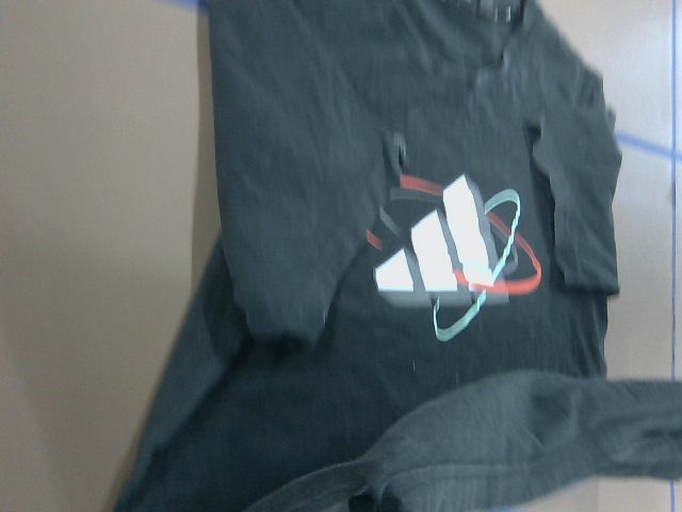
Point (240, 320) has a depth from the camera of 13.1 in.
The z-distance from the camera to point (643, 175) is 25.8 in.
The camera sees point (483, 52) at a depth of 18.5 in.
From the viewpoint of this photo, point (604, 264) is 22.4 in away.
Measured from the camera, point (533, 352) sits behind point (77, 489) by 9.2 in.
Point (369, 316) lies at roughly 15.5 in from the camera.
